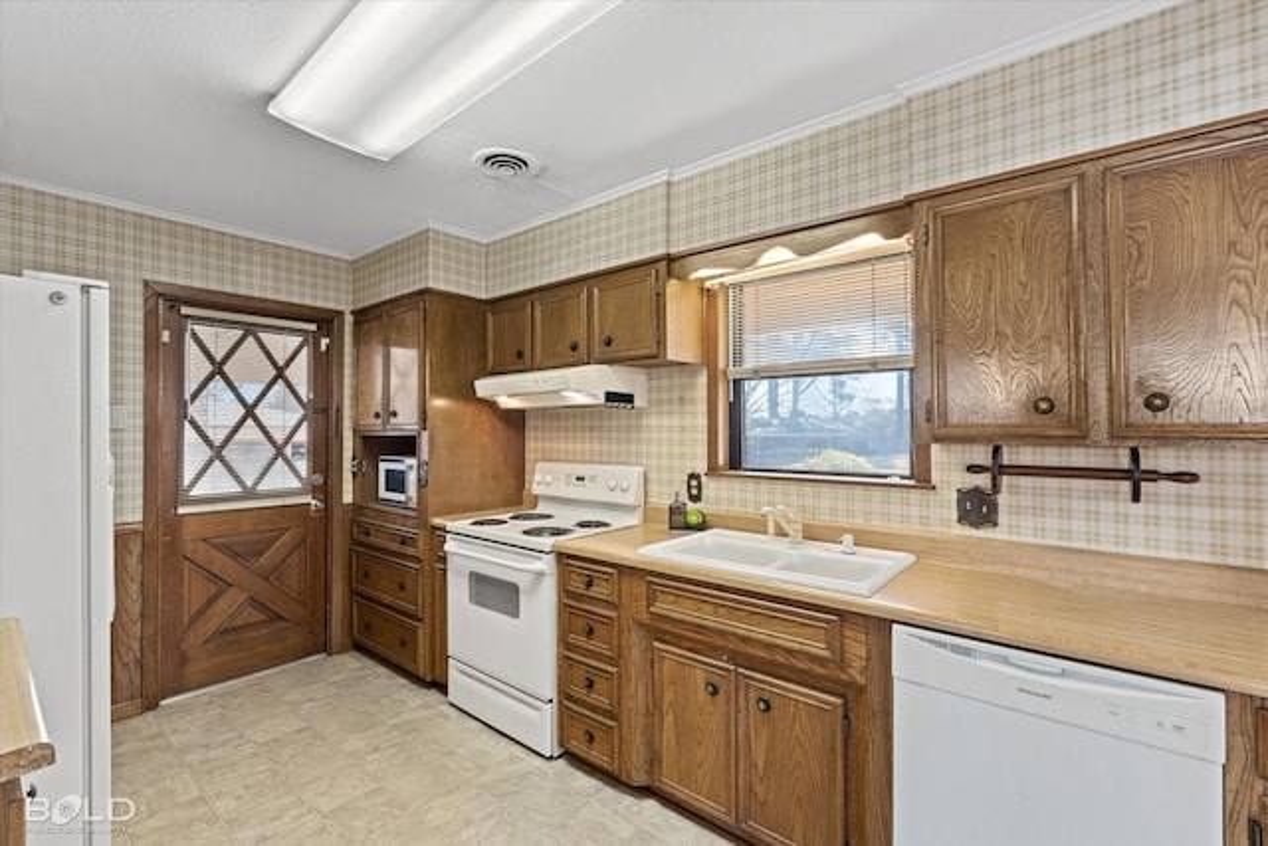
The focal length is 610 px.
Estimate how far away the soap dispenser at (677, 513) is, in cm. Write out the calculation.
Edge pixels: (677, 490), (677, 530)
Real size ~ 17.9 cm
Size in pixels = 530 - 490 = 40 px
Distance from the camera = focal length * real size / size in pixels = 610 * 17.9 / 40 = 273.0 cm
